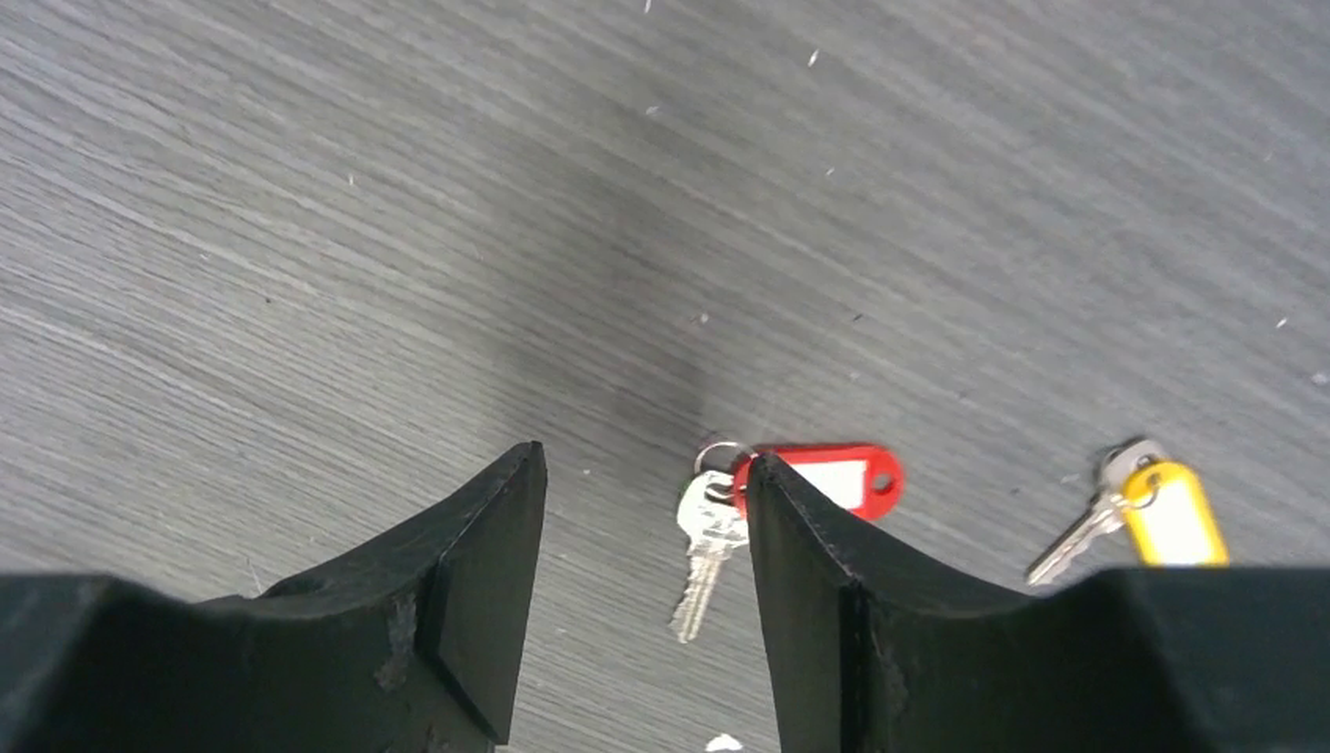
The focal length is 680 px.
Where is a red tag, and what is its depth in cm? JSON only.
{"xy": [857, 471], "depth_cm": 19.0}
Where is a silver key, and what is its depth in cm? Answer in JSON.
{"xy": [1101, 521], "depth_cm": 19.7}
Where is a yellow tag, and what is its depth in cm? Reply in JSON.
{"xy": [1166, 513], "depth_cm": 19.4}
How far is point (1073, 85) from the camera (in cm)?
17.4
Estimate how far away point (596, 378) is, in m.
0.183
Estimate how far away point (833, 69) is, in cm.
17.0
